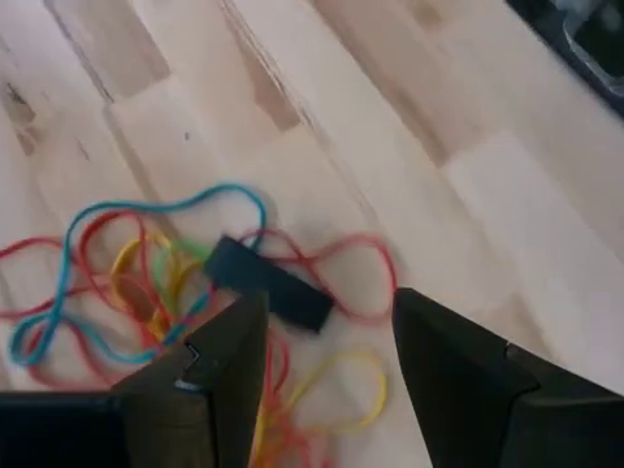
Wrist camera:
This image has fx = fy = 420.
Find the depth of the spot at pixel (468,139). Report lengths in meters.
Roughly 0.214 m.
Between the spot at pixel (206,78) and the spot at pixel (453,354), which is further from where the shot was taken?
The spot at pixel (206,78).
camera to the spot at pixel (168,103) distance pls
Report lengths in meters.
Roughly 0.221 m.
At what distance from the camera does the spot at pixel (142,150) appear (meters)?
Roughly 0.213 m.
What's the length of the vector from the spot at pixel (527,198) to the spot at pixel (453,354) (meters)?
Roughly 0.157 m.
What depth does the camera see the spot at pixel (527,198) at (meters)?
Roughly 0.205 m.
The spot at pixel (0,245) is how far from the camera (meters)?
Roughly 0.198 m.
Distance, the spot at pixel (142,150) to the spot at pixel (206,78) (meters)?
Roughly 0.052 m.
